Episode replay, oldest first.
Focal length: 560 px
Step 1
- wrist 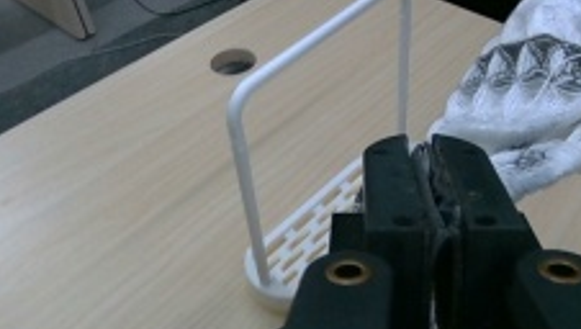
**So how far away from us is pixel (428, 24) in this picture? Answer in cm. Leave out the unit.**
63.7

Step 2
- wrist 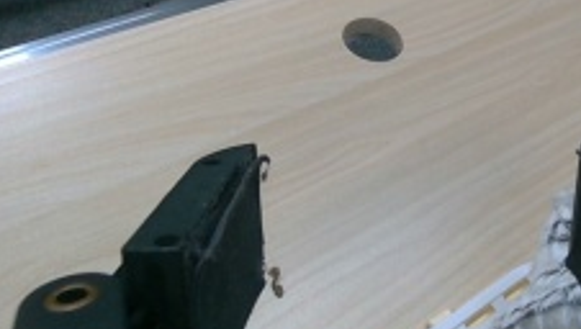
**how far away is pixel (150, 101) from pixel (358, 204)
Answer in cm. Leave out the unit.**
15.5

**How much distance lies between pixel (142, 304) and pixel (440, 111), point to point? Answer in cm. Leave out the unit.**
36.2

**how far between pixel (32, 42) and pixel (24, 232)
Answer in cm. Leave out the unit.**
103.7

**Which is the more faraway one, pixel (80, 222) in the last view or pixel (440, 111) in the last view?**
pixel (440, 111) in the last view

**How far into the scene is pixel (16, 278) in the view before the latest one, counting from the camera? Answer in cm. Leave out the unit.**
44.9

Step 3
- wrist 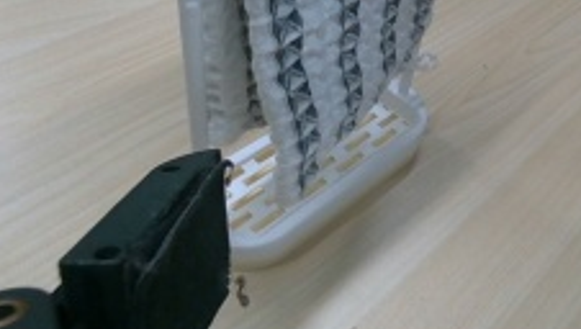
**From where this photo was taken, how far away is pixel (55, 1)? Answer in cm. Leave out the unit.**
44.5

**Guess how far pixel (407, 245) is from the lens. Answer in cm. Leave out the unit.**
31.7

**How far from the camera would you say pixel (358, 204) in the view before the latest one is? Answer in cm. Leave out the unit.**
35.8

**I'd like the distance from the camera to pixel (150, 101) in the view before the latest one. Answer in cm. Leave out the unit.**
38.8

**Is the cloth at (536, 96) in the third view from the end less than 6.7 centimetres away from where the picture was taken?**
no

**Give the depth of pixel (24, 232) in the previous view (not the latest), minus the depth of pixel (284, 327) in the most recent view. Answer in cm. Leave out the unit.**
4.7

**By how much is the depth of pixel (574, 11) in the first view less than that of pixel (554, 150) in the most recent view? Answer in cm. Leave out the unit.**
22.5

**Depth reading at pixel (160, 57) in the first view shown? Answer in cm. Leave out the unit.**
63.8

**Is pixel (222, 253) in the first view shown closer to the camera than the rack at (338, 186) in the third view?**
no

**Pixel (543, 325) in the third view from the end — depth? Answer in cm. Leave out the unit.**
5.9

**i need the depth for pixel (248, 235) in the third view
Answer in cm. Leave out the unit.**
29.5

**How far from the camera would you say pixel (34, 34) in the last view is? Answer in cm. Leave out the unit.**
41.9

